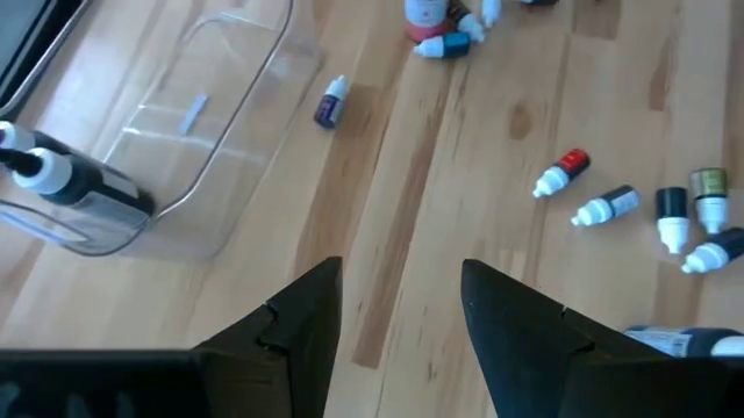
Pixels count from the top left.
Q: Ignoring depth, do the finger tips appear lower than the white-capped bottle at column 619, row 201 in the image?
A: Yes.
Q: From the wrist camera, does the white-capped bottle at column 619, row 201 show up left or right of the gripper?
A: In this image, the white-capped bottle at column 619, row 201 sits on the gripper's right.
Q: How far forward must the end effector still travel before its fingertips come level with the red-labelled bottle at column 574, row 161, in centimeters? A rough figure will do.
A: Only counting the approach direction, the red-labelled bottle at column 574, row 161 is forward of the fingertip plane by 19 cm.
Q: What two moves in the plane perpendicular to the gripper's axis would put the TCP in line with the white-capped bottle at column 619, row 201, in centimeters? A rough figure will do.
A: To line the gripper up with the white-capped bottle at column 619, row 201 in its own frame, it should move 17 cm to the right and 3 cm down.
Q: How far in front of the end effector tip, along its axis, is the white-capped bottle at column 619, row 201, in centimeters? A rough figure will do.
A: Only counting the approach direction, the white-capped bottle at column 619, row 201 is forward of the fingertip plane by 17 cm.
